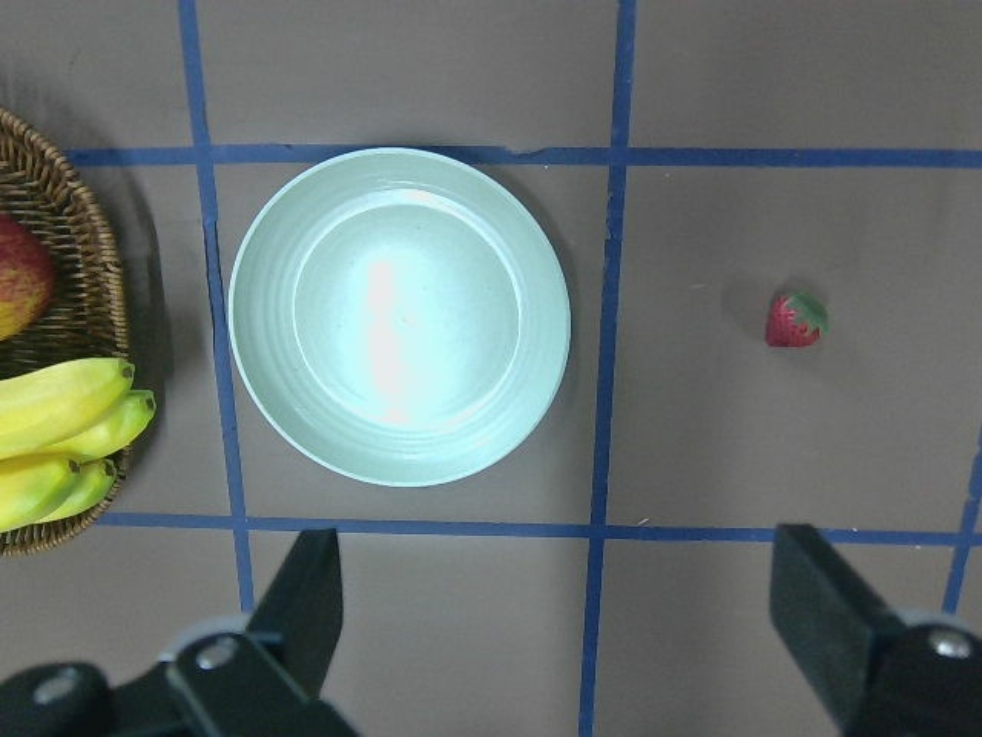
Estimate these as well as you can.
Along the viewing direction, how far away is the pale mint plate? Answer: 426 millimetres
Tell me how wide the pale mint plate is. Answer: 196 millimetres
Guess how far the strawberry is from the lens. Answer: 398 millimetres
